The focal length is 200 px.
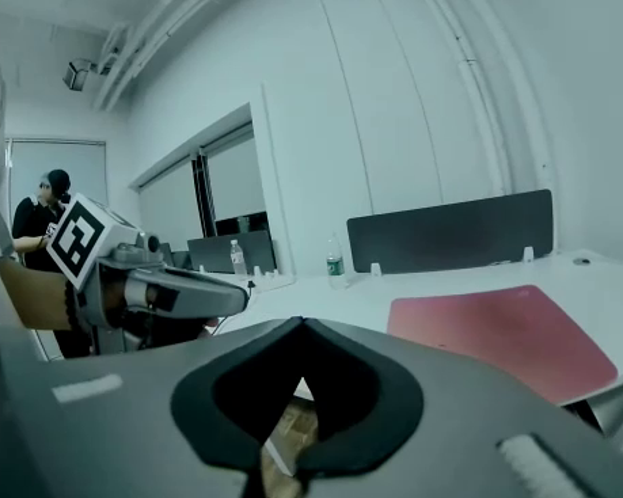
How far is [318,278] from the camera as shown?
94.8cm

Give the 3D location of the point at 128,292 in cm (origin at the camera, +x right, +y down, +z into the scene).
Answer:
(-15.3, 4.2, 13.9)

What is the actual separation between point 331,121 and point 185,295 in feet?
3.177

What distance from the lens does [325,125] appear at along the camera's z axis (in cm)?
87.1

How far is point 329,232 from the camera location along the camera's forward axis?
100.3 centimetres

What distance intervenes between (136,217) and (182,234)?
3.469 feet

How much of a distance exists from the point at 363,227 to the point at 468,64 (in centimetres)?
80.3

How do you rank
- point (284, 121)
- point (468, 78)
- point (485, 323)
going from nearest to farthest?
point (485, 323) < point (468, 78) < point (284, 121)

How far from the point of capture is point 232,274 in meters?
1.235

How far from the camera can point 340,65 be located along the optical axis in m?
0.751

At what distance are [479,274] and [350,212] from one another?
583mm

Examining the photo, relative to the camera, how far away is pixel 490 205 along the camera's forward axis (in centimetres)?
57.6

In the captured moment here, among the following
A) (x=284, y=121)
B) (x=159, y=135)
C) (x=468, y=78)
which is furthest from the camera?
(x=159, y=135)

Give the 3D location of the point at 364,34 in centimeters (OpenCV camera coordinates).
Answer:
(26.7, -101.2, 65.3)

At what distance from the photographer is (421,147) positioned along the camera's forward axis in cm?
73.2

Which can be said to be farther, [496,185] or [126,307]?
[496,185]

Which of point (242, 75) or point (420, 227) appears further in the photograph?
point (242, 75)

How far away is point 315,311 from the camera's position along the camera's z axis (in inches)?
26.17

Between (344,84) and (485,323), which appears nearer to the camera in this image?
(485,323)

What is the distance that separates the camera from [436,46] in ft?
1.821

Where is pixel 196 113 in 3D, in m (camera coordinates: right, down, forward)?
(-0.879, -1.004, 1.212)

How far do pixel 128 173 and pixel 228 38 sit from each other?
6.879ft

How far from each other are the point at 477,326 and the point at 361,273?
0.534m
